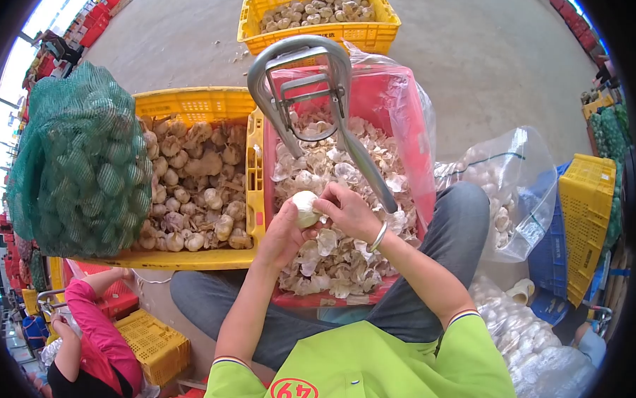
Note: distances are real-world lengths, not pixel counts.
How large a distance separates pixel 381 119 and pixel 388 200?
0.354 m

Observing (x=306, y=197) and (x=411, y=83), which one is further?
(x=411, y=83)

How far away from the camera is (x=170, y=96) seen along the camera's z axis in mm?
381

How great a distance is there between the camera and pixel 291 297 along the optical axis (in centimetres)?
47.0

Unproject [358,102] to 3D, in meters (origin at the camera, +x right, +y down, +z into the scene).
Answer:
(0.124, -0.290, 0.600)

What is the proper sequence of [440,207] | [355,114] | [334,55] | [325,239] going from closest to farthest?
[334,55] → [440,207] → [325,239] → [355,114]

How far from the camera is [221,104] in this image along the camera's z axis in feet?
1.533

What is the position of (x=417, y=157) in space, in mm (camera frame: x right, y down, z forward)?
(250, -105, 496)

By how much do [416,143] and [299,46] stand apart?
0.410 meters

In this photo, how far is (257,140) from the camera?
42.8 centimetres

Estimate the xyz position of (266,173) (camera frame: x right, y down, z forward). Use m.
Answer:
(-0.121, -0.059, 0.498)

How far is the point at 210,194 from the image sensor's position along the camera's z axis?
52.3cm

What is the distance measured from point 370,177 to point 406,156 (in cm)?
29.1

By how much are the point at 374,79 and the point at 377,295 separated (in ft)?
1.861

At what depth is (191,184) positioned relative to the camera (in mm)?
575

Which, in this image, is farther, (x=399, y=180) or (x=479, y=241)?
(x=399, y=180)

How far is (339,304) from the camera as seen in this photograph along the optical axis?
468 mm

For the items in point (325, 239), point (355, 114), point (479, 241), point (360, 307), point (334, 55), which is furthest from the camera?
point (355, 114)

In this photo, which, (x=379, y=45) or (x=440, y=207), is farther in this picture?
(x=379, y=45)

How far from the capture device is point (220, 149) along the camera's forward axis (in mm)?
589

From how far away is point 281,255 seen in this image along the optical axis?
0.353 metres

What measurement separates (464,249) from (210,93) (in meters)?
0.605

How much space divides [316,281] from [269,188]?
0.776 feet
